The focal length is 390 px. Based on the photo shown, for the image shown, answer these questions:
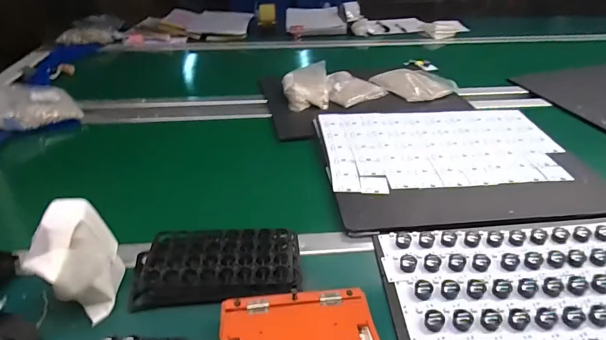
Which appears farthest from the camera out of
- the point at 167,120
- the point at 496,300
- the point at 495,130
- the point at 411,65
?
the point at 411,65

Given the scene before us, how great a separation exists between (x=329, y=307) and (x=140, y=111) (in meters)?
0.70

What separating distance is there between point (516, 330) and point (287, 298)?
0.28 metres

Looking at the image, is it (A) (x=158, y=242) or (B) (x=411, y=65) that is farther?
(B) (x=411, y=65)

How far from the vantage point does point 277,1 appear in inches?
104.25

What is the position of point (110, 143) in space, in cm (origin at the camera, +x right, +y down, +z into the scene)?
(-45.4, -6.1, 91.8)

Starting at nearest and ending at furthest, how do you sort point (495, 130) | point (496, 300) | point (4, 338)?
1. point (4, 338)
2. point (496, 300)
3. point (495, 130)

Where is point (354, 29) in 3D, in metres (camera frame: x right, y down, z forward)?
(0.193, -0.529, 1.467)

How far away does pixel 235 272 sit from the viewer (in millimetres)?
516

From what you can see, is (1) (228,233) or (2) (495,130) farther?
(2) (495,130)

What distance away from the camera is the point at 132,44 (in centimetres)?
137.1

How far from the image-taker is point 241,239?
56.4 centimetres

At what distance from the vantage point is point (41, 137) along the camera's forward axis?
879 mm

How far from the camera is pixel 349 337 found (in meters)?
0.40

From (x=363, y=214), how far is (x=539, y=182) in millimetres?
338

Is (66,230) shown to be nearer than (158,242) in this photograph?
Yes

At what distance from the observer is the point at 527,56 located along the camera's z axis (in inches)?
46.88

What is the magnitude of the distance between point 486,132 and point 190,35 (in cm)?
107.4

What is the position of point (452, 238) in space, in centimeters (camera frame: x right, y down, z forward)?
(22.0, 10.2, 57.7)

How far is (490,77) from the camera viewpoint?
4.279 feet

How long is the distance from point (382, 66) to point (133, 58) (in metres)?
1.48

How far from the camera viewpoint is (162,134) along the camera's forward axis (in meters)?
0.93

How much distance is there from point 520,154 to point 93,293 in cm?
76.2
